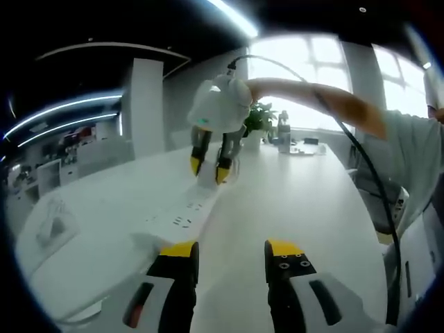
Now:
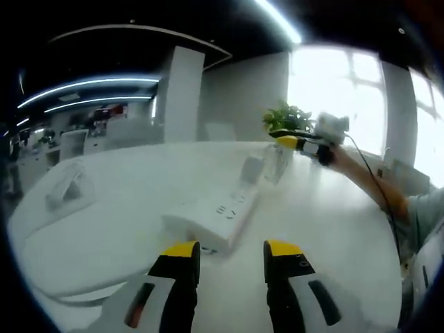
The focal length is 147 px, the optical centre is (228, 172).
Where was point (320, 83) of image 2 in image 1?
[280, 73]
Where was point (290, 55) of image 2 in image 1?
[247, 49]
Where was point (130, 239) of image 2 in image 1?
[119, 264]
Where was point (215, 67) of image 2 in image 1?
[174, 74]
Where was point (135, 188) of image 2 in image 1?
[113, 211]
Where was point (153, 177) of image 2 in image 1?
[128, 197]
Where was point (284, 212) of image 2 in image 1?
[262, 207]
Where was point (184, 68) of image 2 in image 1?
[144, 79]
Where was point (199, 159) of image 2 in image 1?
[170, 170]
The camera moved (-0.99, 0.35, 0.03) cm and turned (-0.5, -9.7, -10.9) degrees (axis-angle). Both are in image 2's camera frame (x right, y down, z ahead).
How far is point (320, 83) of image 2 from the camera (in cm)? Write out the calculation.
In image 1: (280, 73)
Lens distortion: too large to triangulate
Estimated depth: about 162.6 cm
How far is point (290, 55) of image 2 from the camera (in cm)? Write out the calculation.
In image 1: (247, 49)
Lens distortion: too large to triangulate
Estimated depth: about 175.4 cm
